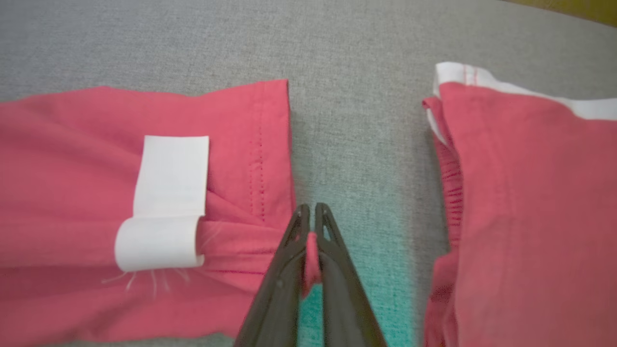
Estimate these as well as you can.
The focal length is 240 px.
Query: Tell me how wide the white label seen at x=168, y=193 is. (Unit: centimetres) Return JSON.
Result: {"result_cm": 2.7}
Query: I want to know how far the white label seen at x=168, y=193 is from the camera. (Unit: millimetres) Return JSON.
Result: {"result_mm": 91}
